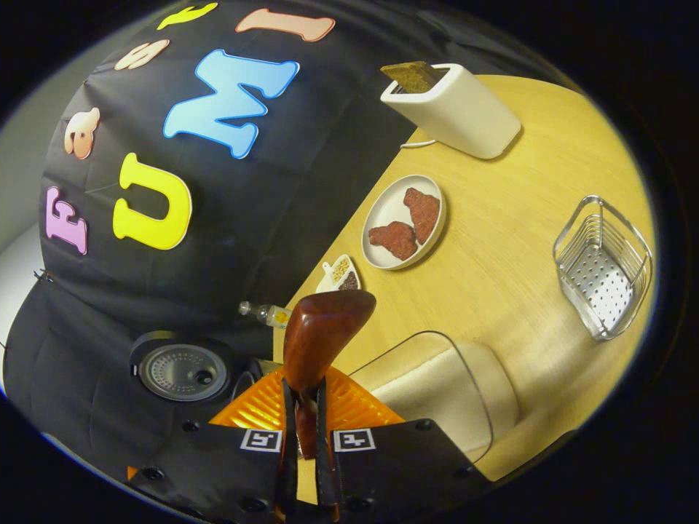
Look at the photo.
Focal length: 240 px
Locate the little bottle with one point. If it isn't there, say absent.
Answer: (268, 314)
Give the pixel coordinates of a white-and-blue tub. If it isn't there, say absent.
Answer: absent
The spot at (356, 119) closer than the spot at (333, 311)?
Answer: No.
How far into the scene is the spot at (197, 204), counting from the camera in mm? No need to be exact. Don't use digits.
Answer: Five hundred seventy-four millimetres.
